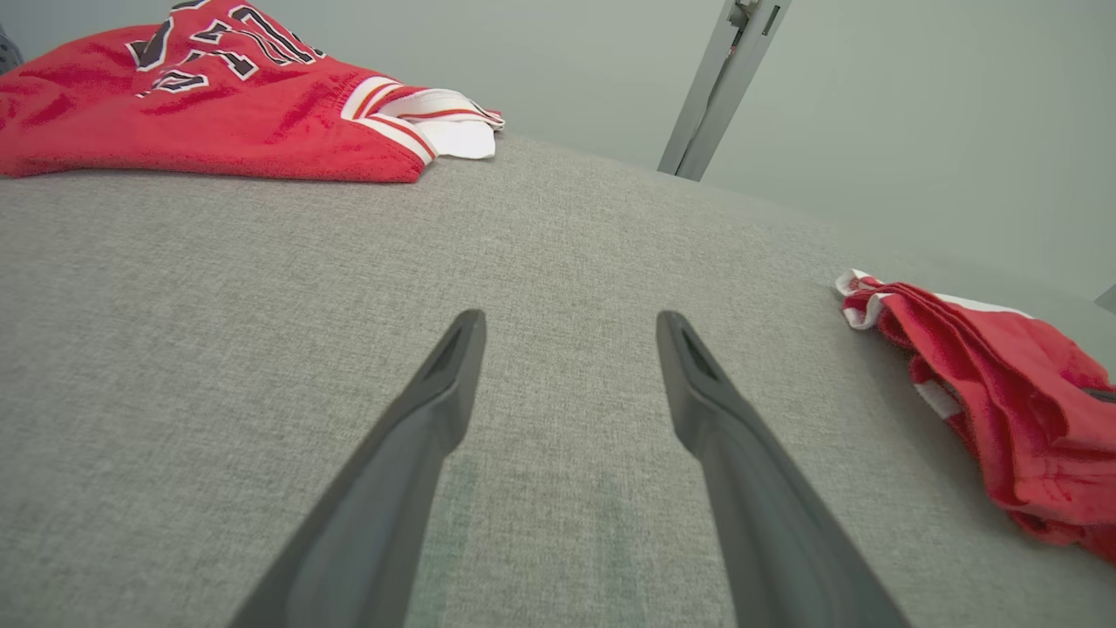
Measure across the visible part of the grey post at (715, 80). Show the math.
Physical span ≈ 7.8 cm
Edges: (696, 71), (744, 95)
Span in pixels = √((744 − 696)² + (95 − 71)²) = 54 px
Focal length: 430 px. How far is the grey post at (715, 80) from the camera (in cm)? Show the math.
Depth = focal length × physical span ÷ span in pixels = 430 × 7.8 ÷ 54 = 62.1 cm
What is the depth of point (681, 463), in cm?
15.7
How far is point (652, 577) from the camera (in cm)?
12.9
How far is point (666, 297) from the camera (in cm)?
22.3
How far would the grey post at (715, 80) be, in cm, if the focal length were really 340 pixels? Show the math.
Depth = focal length × physical span ÷ span in pixels = 340 × 7.8 ÷ 54 = 49.1 cm
